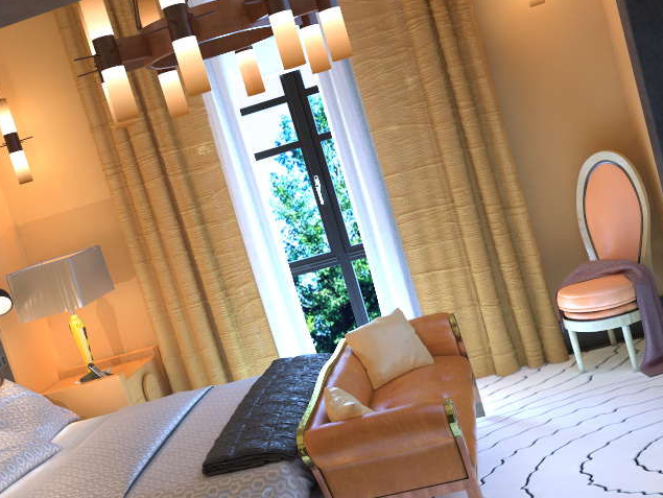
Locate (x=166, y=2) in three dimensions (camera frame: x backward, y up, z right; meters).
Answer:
(-3.26, 0.87, -0.58)

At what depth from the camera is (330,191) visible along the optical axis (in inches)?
236

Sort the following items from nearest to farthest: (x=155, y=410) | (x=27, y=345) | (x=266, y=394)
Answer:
(x=266, y=394) < (x=155, y=410) < (x=27, y=345)

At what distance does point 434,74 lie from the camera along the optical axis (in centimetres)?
532

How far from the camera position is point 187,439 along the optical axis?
4129mm

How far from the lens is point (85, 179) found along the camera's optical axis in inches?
234

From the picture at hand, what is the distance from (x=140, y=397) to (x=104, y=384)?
0.27 metres

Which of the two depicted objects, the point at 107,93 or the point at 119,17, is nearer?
the point at 107,93

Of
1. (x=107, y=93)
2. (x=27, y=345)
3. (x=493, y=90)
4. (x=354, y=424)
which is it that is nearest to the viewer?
(x=354, y=424)

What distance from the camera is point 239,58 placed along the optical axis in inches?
166

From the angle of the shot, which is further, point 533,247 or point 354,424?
point 533,247

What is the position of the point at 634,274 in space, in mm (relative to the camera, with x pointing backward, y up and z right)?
(-4984, -135, 1618)

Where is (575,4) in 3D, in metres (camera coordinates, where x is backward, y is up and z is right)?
(-5.37, 1.40, 1.40)

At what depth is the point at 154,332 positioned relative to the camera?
5.83 metres

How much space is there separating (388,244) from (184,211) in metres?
1.27

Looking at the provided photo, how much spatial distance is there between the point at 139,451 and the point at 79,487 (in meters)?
0.32

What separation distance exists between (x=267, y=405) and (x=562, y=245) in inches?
93.0

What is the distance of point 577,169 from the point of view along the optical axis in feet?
18.1

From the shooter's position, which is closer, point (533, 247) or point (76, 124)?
point (533, 247)

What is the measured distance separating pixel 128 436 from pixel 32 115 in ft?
8.53

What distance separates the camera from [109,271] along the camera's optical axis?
237 inches

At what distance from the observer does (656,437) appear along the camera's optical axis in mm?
4068

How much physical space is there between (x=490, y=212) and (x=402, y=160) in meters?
0.60
